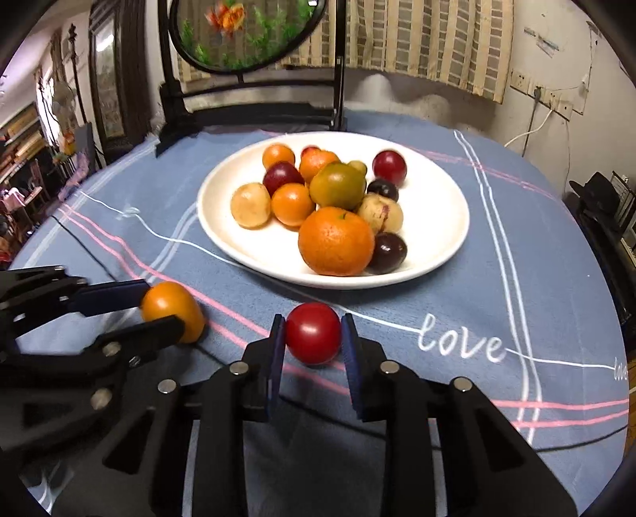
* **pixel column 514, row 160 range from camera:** 32.9 centimetres
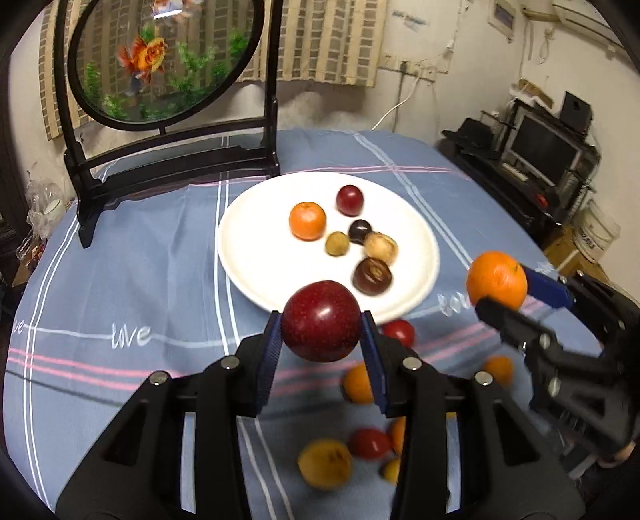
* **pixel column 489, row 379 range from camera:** 6.1 centimetres
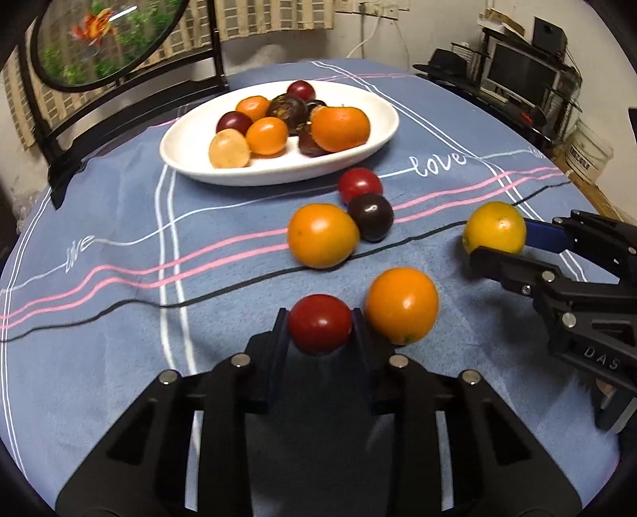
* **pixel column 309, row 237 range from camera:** 12.8 centimetres
